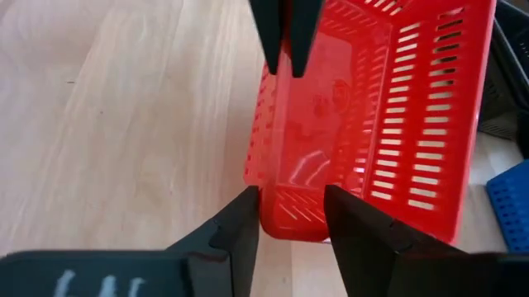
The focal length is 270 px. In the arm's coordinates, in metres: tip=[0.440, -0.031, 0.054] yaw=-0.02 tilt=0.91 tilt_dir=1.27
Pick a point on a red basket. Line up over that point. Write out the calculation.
Red basket: at (364, 128)
Where the gripper would land: (249, 227)
Gap right in the image ≈ 0.064 m
Gap up in the image ≈ 0.060 m
Image right, in the arm's axes = (cos(yaw), sin(yaw)) = (cos(-0.02), sin(-0.02)) = (1.000, -0.020)
Image up, in the arm's axes = (-sin(yaw), cos(yaw)) = (0.020, 1.000)
Move = gap right × image right + gap up × image up = 0.064 × (1.000, -0.020) + 0.060 × (0.020, 1.000) = (0.065, 0.059) m
Target = tip + move = (0.440, -0.031) + (0.065, 0.059) = (0.505, 0.028) m
Length of the move = √(0.065² + 0.059²) = 0.088 m
Lined up before moving (within 0.02 m)? 0.088 ≥ 0.02, so no
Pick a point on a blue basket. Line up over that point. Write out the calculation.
Blue basket: at (507, 186)
Where the gripper would land: (249, 227)
Gap right in the image ≈ 0.231 m
Gap up in the image ≈ 0.051 m
Image right, in the arm's axes = (cos(yaw), sin(yaw)) = (cos(-0.02), sin(-0.02)) = (1.000, -0.020)
Image up, in the arm's axes = (-sin(yaw), cos(yaw)) = (0.020, 1.000)
Move = gap right × image right + gap up × image up = 0.231 × (1.000, -0.020) + 0.051 × (0.020, 1.000) = (0.232, 0.046) m
Target = tip + move = (0.440, -0.031) + (0.232, 0.046) = (0.672, 0.015) m
Length of the move = √(0.232² + 0.046²) = 0.237 m
Lined up before moving (within 0.02 m)? 0.237 ≥ 0.02, so no
